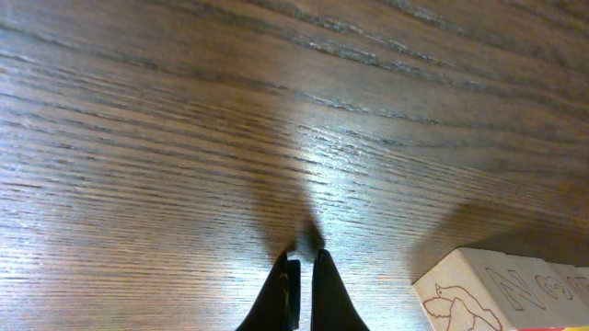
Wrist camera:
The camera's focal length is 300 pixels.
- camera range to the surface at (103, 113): 5.5 cm
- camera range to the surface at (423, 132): 7.3 cm
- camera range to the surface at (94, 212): 7.0 cm
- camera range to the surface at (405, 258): 11.0 cm
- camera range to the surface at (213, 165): 6.7 cm
